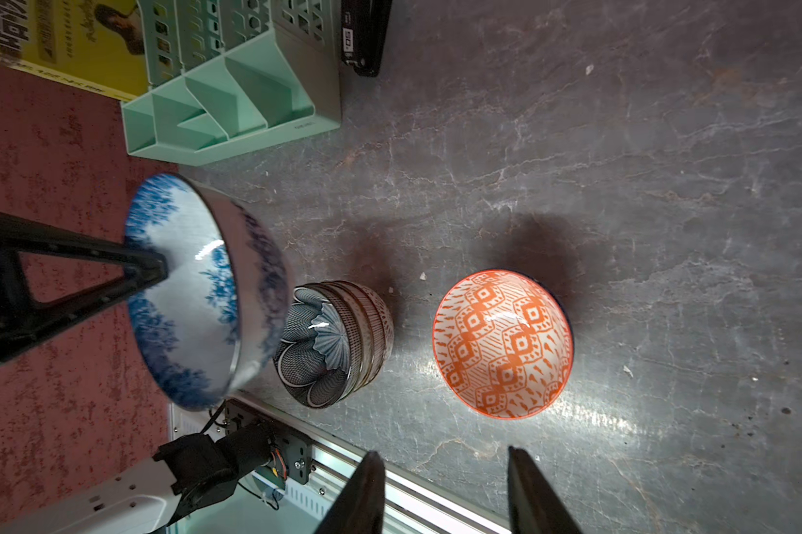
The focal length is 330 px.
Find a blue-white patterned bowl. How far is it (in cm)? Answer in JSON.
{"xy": [209, 319], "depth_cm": 21.8}
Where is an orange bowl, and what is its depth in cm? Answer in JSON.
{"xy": [503, 337], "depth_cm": 31.6}
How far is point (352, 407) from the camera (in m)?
0.445
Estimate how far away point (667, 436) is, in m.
0.283
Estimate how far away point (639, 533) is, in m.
0.301
